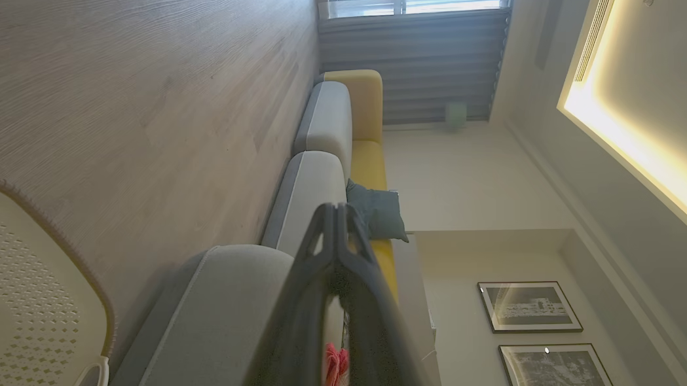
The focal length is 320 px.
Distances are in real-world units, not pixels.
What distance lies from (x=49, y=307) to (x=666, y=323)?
2.74 metres

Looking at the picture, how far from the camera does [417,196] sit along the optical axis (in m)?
2.84

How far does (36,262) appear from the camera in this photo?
36.1 centimetres

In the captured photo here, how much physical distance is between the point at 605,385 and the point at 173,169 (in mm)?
2494

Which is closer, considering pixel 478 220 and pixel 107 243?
pixel 107 243

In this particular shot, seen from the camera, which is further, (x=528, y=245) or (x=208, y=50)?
(x=528, y=245)

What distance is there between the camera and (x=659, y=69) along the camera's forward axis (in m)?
2.17

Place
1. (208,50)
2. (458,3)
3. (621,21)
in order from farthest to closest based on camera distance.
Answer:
1. (458,3)
2. (621,21)
3. (208,50)

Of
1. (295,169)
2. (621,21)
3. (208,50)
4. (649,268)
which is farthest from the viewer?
(621,21)

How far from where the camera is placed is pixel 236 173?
46.07 inches

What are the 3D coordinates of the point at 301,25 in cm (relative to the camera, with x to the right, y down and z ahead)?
(-32.1, -126.5, 234.0)

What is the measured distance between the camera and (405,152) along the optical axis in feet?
11.12

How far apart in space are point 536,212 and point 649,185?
2.438 ft

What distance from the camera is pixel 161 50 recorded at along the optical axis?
735mm

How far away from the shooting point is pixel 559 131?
9.398ft

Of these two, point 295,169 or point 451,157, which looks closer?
point 295,169

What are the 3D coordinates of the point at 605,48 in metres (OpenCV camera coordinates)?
(2.267, -1.249, 2.628)

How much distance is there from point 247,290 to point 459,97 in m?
3.52

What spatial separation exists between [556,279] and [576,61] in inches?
72.93

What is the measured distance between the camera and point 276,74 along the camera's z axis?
5.548ft

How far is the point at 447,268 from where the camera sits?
8.373 feet

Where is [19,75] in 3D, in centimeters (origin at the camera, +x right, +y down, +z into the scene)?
(-45.6, -16.5, 42.1)

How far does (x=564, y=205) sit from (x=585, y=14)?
160.9 centimetres
